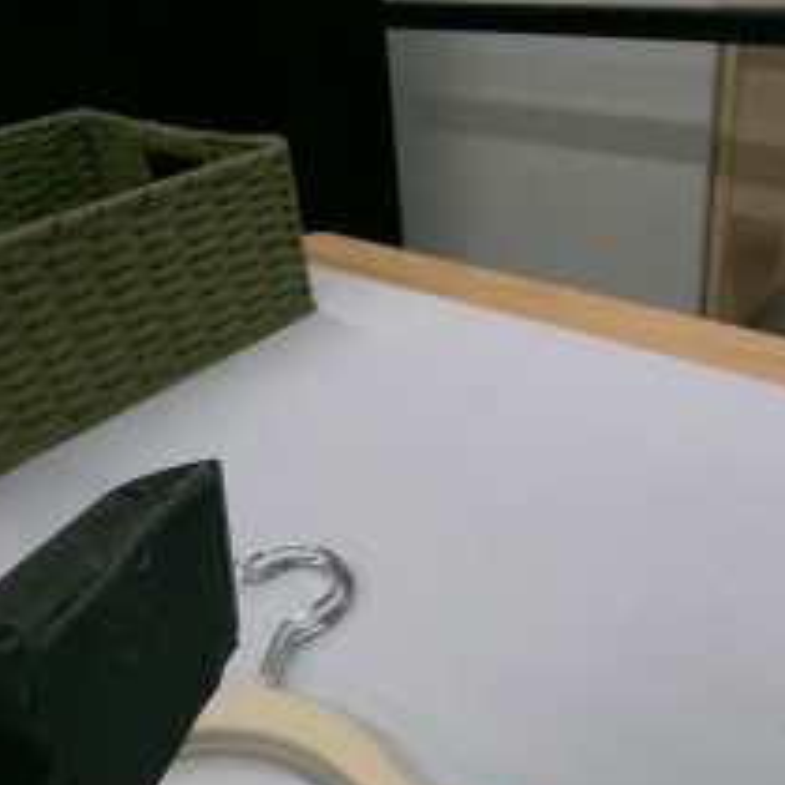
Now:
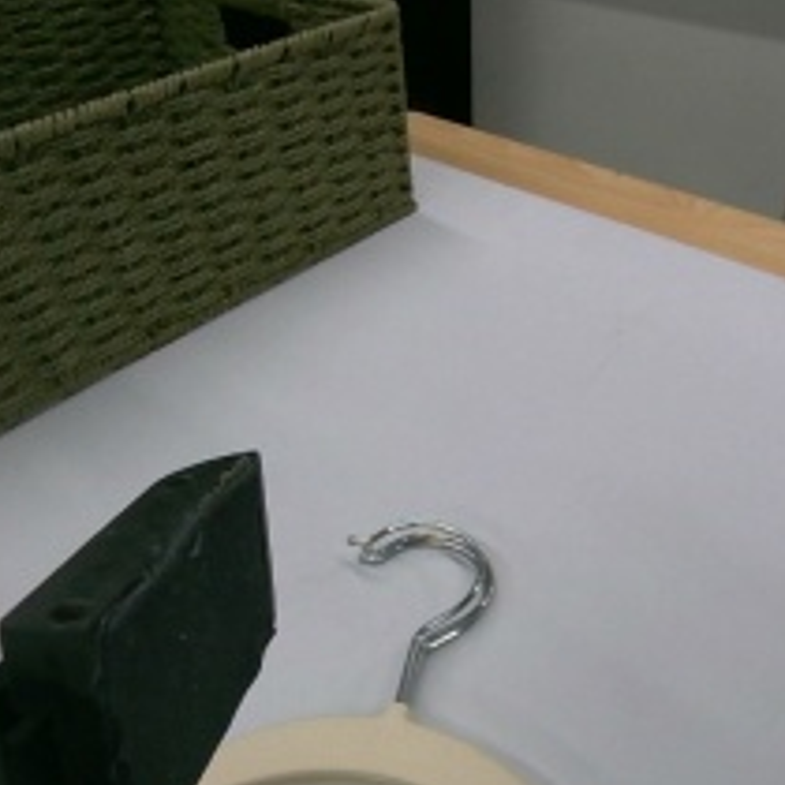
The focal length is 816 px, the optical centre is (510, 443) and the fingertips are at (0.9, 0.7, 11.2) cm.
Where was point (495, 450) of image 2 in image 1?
[365, 490]
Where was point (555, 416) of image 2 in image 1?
[419, 462]
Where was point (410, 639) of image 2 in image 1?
[276, 629]
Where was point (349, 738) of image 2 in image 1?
[219, 704]
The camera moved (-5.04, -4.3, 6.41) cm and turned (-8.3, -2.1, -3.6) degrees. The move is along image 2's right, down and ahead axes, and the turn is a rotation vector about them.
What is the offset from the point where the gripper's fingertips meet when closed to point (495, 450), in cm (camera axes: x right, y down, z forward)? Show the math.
Match in image 1: (365, 490)
Lens distortion: small
With the camera's turn undone = (365, 490) rotated by (8.3, 2.1, 3.6) degrees = (396, 363)
Parallax in x = 396 − 495 = -99 px
Pixels from centre = 396 − 510 = -114 px
Depth = (focal length × move right − pixels from centre × move ahead) ÷ parallax = (816 × (-5.04) − (-114) × 6.41) ÷ (-99) = (-4112.64 − (-730.74)) ÷ (-99) = -3381.9 ÷ (-99) = 34.2 cm
Right of the camera = (x − centre x) × depth ÷ focal length = (495 − 510) × 34.2 ÷ 816 = -0.6 cm
Down from the camera = (y − centre y) × depth ÷ focal length = (450 − 443) × 34.2 ÷ 816 = 0.3 cm
Offset = (right, down, depth) − fingertips = (-0.6, 0.3, 34.2) − (0.9, 0.7, 11.2) = (-1.5, -0.4, 23.0) cm
Would the fingertips close on that exact spot? no
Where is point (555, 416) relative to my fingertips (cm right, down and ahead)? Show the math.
Match in image 1: (419, 462)
Lens distortion: small
With the camera's turn undone = (419, 462) rotated by (8.3, 2.1, 3.6) degrees = (451, 339)
Parallax in x = 451 − 555 = -104 px
Pixels from centre = 451 − 510 = -59 px
Depth = (focal length × move right − pixels from centre × move ahead) ÷ parallax = (816 × (-5.04) − (-59) × 6.41) ÷ (-104) = (-4112.64 − (-378.19)) ÷ (-104) = -3734.45 ÷ (-104) = 35.9 cm
Right of the camera = (x − centre x) × depth ÷ focal length = (555 − 510) × 35.9 ÷ 816 = 2.0 cm
Down from the camera = (y − centre y) × depth ÷ focal length = (416 − 443) × 35.9 ÷ 816 = -1.2 cm
Offset = (right, down, depth) − fingertips = (2.0, -1.2, 35.9) − (0.9, 0.7, 11.2) = (1.1, -1.9, 24.7) cm
Would the fingertips close on that exact spot? no
